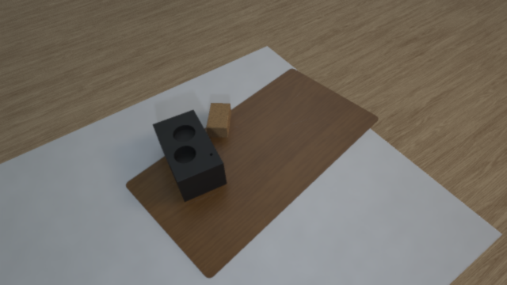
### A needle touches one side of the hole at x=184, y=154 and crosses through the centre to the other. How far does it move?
35 millimetres

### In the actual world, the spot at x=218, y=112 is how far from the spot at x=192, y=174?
162 millimetres

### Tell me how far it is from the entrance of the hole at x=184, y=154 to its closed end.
16 millimetres

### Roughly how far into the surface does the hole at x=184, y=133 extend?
11 millimetres

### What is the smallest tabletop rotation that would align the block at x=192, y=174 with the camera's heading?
25°

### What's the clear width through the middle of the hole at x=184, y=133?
37 millimetres

